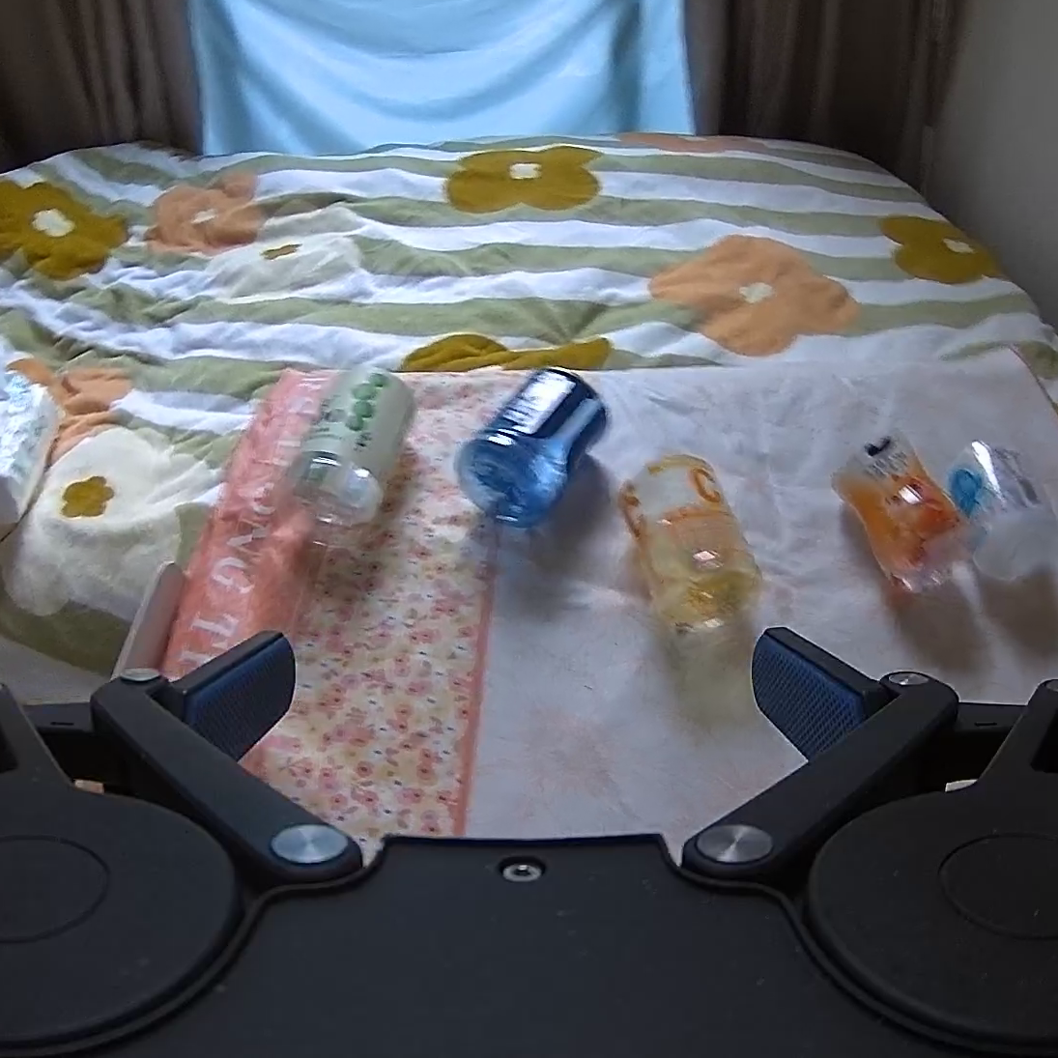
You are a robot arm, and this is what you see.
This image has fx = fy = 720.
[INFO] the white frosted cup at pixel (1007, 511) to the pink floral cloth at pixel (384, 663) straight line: 37.3 cm
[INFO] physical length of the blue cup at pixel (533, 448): 10.0 cm
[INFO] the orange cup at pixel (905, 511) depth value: 36.7 cm
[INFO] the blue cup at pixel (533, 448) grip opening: 5.9 cm
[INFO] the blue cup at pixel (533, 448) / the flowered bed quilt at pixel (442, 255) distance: 69.0 cm
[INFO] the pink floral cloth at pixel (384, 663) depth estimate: 38.0 cm
